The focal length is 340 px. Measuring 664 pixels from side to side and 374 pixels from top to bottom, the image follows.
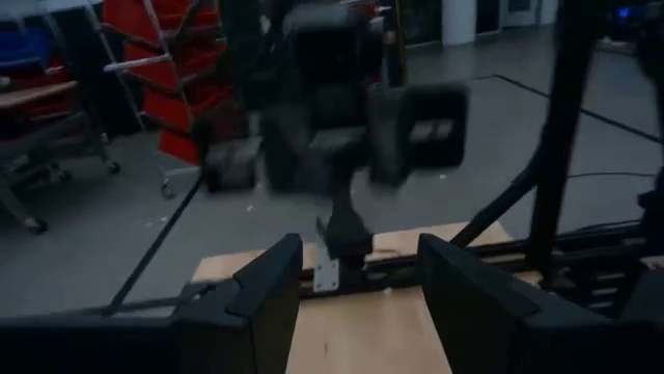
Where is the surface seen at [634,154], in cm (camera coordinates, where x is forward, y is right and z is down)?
(234.3, 211.4, -25.4)

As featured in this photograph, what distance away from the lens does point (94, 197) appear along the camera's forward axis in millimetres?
3198

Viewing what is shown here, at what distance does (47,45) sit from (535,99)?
5.646 metres

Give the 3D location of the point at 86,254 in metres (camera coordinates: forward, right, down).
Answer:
(2.392, -1.786, 0.458)

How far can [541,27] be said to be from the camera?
603.4 cm

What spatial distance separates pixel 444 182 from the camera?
2470mm

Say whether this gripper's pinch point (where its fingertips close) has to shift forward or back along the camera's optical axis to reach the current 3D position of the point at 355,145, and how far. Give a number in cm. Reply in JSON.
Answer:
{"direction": "forward", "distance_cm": 10.6}

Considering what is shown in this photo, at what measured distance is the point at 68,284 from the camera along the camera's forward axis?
2125 millimetres

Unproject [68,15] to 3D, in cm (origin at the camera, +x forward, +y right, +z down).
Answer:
(367.1, -293.6, -193.3)

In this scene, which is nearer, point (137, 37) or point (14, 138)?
point (137, 37)

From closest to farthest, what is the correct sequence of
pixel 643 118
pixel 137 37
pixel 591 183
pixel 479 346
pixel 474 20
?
pixel 479 346, pixel 591 183, pixel 137 37, pixel 643 118, pixel 474 20

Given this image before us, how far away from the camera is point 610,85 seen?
3467 millimetres

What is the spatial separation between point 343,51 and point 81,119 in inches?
166.85

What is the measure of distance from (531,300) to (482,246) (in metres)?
0.706

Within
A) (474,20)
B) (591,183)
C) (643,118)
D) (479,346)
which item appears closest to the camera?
(479,346)

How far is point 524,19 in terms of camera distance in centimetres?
587.7

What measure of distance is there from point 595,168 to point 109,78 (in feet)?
15.739

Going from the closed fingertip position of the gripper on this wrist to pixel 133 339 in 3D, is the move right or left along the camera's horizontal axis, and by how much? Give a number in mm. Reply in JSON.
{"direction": "left", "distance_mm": 31}

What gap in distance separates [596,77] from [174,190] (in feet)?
15.241

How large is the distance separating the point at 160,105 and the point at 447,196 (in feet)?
7.723

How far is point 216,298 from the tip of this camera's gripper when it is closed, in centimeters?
5.6

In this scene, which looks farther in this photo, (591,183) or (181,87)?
(181,87)

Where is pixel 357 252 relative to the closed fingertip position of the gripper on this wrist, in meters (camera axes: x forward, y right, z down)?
(0.508, 0.031, 0.096)

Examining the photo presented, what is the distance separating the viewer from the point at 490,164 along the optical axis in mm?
2580

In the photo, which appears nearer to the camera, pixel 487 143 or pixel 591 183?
pixel 591 183

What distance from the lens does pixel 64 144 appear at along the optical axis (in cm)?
360.6

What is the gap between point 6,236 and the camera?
9.260ft
